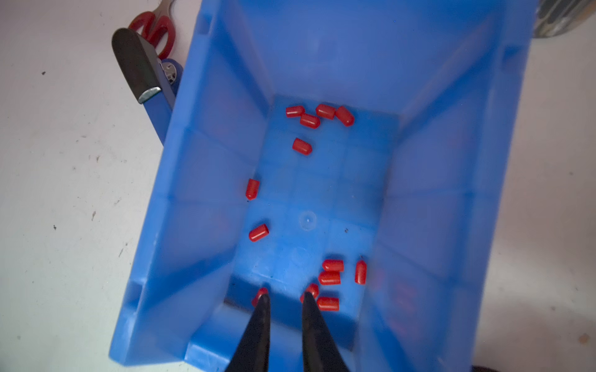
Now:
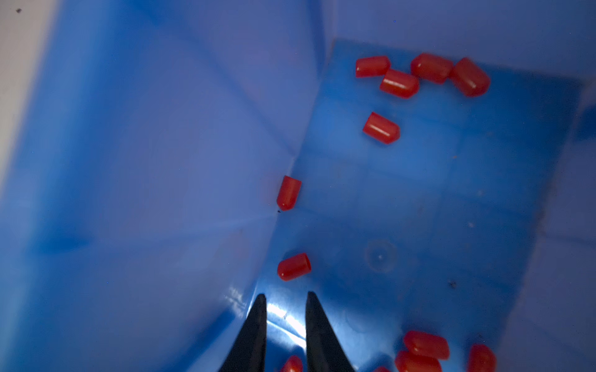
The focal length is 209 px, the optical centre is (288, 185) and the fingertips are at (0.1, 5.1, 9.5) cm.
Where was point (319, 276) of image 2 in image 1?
[274, 236]
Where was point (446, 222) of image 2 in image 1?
[341, 196]
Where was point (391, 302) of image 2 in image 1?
[315, 246]
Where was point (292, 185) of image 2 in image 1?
[254, 184]
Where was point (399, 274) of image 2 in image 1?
[319, 229]
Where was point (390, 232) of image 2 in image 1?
[312, 205]
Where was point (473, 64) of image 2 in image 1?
[345, 109]
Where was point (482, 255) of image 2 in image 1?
[359, 212]
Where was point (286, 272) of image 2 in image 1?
[254, 237]
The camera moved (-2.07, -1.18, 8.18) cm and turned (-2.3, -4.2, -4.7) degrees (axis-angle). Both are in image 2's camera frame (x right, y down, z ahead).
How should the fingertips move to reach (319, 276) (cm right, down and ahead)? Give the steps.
Same point in image 1: (274, 236)
Lens distortion: small
With the camera's turn undone = (274, 236) rotated by (2.3, 4.2, 4.7) degrees = (286, 226)
Parallax in y = 226 - 276 = -50 px
Pixels from centre = 226 - 185 = 41 px
Depth = (focal length * move down - pixels from centre * move ahead) / parallax = (209 * (-1.18) - 41 * 8.18) / (-50) = (-246.62 - 335.38) / (-50) = -582 / (-50) = 11.6 cm
Right of the camera ≈ 1.7 cm
Down from the camera ≈ 4.7 cm
Offset = (right, down, depth) - fingertips = (1.7, 4.7, 11.6) - (0.1, 5.1, 9.5) = (1.6, -0.4, 2.1) cm
Would closing now pinch that exact spot? no
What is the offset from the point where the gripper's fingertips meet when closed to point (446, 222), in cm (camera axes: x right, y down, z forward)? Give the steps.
Same point in image 1: (341, 196)
Lens distortion: small
With the camera's turn undone = (341, 196) rotated by (2.3, 4.2, 4.7) degrees = (357, 193)
Parallax in x = 357 - 446 = -89 px
Pixels from centre = 357 - 288 = 69 px
Depth = (focal length * move right - pixels from centre * move ahead) / parallax = (209 * (-2.07) - 69 * 8.18) / (-89) = (-432.63 - 564.42) / (-89) = -997.05 / (-89) = 11.2 cm
Right of the camera ≈ 8.6 cm
Down from the camera ≈ 1.9 cm
Offset = (right, down, depth) - fingertips = (8.6, 1.9, 11.2) - (0.1, 5.1, 9.5) = (8.5, -3.2, 1.7) cm
Would closing now pinch that exact spot? no
